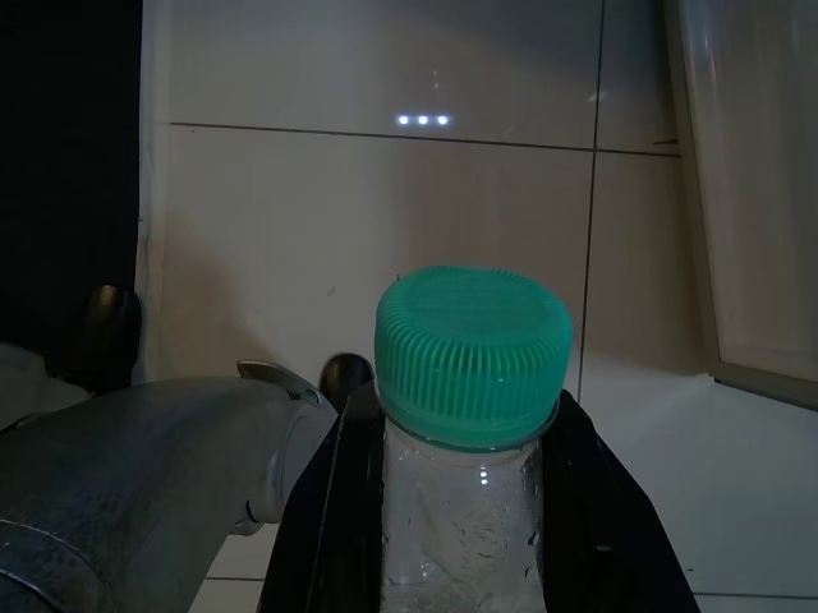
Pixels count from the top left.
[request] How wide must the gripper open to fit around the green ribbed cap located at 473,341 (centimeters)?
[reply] Around 2.6 cm across.
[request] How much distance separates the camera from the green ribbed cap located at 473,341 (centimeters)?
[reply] Maybe 6.6 cm.
